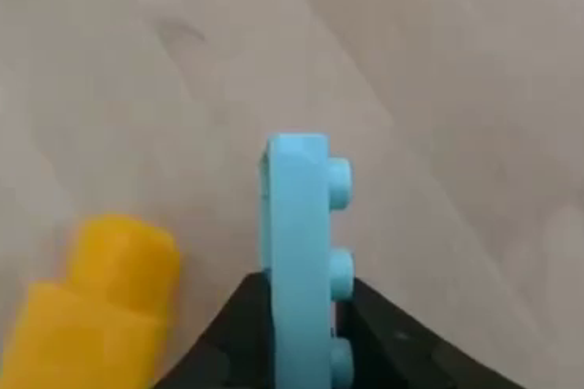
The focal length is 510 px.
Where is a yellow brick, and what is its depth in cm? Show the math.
Position in the image: (92, 317)
Endpoints: (26, 297), (165, 353)
Size in pixels = sqrt((165 - 26)^2 + (353 - 297)^2) = 150 px
Real size: about 3.3 cm
Depth = focal length * real size / size in pixels = 510 * 3.3 / 150 = 11.2 cm
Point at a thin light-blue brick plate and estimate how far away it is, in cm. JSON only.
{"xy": [299, 246], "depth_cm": 8.7}
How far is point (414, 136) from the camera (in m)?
0.153
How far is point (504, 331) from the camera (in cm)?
14.5
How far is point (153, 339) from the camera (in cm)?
11.3
